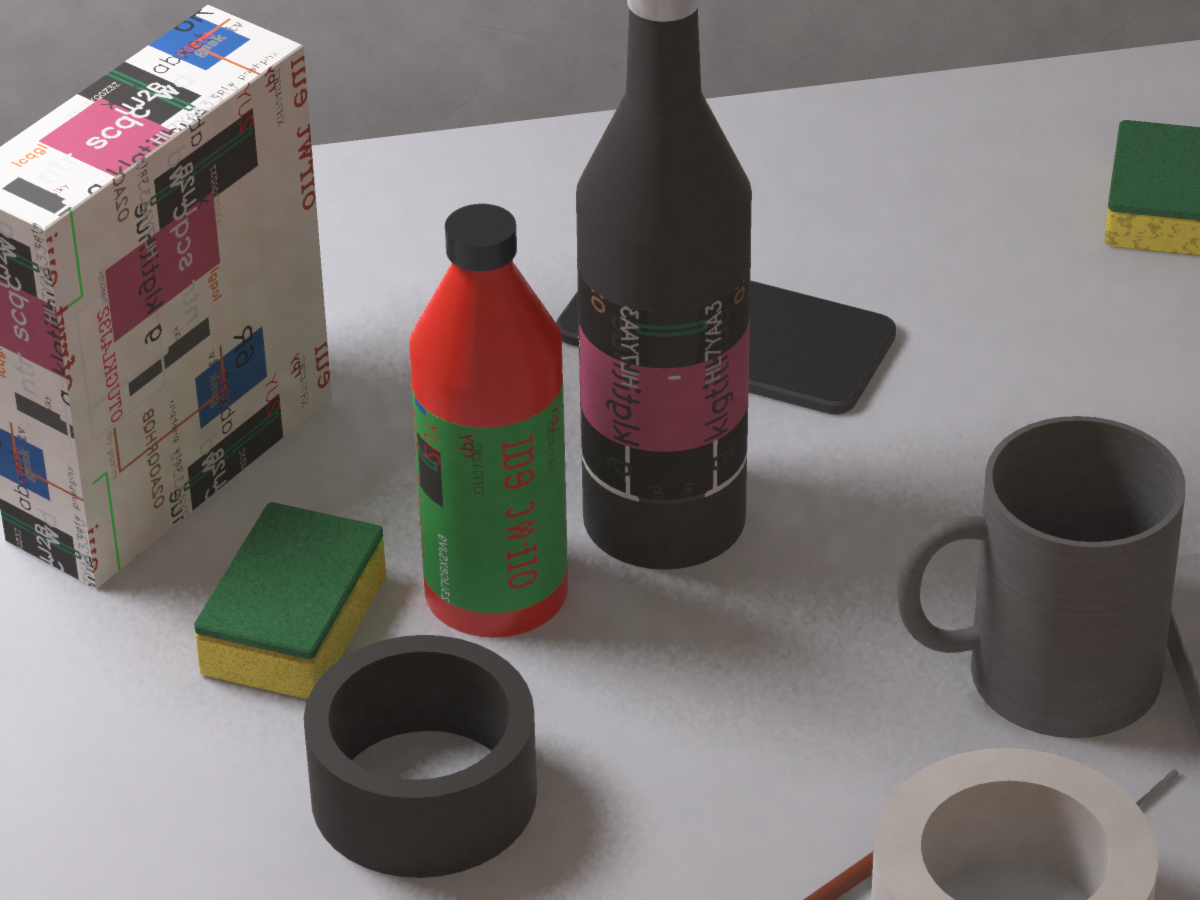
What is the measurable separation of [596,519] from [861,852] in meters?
0.22

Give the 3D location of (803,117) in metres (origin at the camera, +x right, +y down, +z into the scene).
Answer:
(0.108, -0.177, 1.904)

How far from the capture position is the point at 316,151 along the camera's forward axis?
1886mm

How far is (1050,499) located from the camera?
1.57 metres

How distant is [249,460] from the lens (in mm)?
1692

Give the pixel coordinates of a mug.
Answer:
(1059, 598)

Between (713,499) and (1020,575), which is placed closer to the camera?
(1020,575)

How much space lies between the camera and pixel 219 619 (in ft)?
5.14

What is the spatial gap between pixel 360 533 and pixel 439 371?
0.13 meters

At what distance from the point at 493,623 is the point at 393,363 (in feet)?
0.67

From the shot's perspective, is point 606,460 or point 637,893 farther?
point 606,460

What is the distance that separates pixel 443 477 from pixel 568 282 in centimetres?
27.2

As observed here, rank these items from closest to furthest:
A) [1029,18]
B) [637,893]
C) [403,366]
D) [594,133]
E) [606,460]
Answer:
[637,893]
[606,460]
[403,366]
[594,133]
[1029,18]

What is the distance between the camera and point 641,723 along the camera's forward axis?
5.116 feet

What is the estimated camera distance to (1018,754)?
1475 millimetres

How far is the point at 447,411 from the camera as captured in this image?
1.52 m

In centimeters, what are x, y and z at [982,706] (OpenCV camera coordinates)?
(16.7, 11.2, 156.5)

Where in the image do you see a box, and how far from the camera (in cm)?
[156,292], 157.8 cm

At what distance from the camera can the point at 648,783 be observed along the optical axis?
1532 mm
